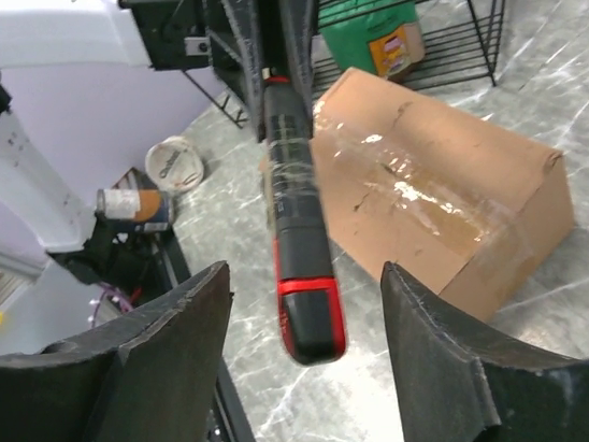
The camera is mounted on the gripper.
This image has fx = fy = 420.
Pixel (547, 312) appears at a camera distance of 34.3 centimetres.
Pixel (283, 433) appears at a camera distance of 43.1 centimetres.
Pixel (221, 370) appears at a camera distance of 51.8 centimetres.
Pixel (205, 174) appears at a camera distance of 74.3 centimetres.
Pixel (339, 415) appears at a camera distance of 40.6 centimetres.
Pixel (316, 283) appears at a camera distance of 12.4 centimetres.
